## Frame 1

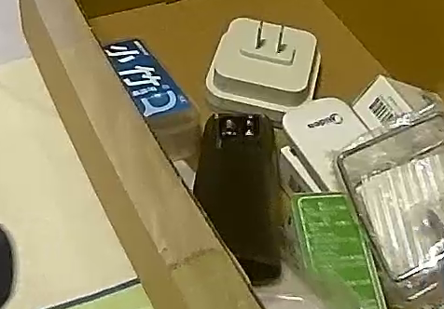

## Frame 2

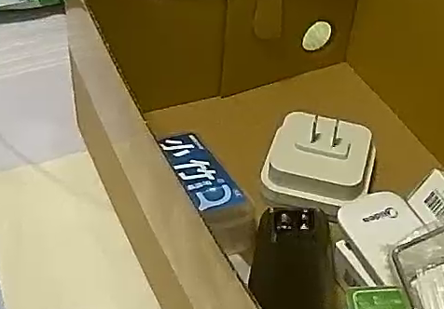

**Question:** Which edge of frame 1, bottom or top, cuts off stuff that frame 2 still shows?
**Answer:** Top.

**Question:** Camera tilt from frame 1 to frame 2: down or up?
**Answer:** Up.

